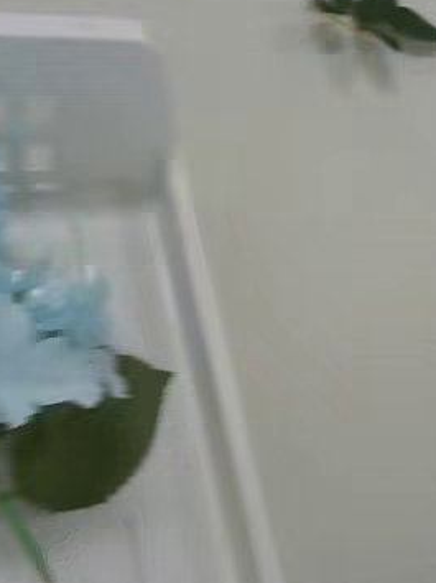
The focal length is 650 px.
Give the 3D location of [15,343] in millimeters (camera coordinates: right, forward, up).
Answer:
(-81, 257, -21)

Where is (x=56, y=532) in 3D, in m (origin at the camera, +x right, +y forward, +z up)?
(-0.084, 0.331, -0.126)

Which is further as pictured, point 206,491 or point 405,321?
point 405,321

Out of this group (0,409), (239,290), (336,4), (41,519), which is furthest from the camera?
(336,4)

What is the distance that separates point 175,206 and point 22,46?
0.411 ft

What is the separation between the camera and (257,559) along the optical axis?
0.329m

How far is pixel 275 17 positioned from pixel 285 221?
190 millimetres

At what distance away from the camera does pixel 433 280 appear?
0.482 metres

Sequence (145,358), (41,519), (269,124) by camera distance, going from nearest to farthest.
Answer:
(41,519)
(145,358)
(269,124)

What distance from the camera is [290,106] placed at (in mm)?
505

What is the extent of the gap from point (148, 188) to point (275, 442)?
0.179 metres

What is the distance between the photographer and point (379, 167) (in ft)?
1.668

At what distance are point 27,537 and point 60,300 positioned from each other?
0.453 ft

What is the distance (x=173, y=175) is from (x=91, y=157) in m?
0.051

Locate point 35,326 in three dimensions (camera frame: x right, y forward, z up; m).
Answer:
(-0.075, 0.264, -0.015)

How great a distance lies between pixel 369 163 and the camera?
19.96 inches

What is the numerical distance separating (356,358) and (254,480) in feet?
0.434

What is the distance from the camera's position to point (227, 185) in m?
0.459

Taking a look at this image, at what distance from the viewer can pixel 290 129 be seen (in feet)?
1.627

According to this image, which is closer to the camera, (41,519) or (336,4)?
(41,519)

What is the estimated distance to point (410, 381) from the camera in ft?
1.451

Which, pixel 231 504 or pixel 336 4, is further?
pixel 336 4

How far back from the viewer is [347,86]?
53.1cm
